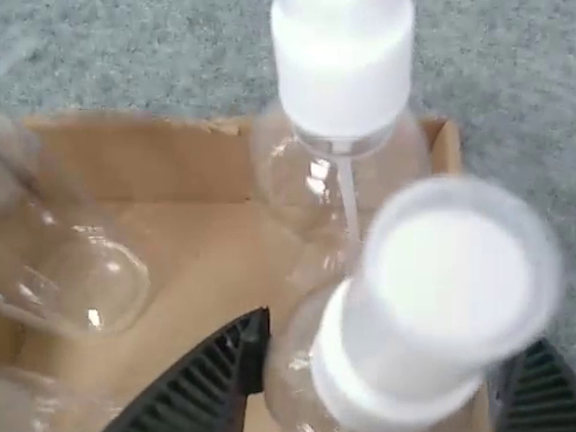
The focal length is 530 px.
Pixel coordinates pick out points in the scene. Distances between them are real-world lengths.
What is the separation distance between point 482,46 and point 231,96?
143mm

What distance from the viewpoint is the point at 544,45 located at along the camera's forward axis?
293mm

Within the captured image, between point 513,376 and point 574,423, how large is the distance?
0.048 ft

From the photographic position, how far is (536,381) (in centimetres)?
9.5

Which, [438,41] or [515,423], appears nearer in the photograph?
[515,423]

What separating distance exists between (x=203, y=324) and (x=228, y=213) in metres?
0.058

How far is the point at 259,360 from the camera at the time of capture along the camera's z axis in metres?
0.118

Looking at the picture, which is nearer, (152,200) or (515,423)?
(515,423)

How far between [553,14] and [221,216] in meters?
0.218

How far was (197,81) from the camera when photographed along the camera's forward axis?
31.7cm

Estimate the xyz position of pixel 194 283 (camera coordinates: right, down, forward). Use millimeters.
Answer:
(-45, 33, 257)

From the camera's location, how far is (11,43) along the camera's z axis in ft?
1.128

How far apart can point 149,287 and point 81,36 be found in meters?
0.177

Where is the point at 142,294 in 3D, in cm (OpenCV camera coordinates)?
(-7.0, 3.8, 25.8)

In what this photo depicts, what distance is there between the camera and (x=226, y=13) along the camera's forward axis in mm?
337

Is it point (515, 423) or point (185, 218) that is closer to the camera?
point (515, 423)

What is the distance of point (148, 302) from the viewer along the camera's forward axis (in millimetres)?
256

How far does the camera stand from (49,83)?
0.329 meters

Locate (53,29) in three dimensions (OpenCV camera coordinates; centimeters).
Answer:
(-14.6, -11.6, 34.6)

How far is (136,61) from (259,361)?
259 millimetres

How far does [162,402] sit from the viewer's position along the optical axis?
98mm
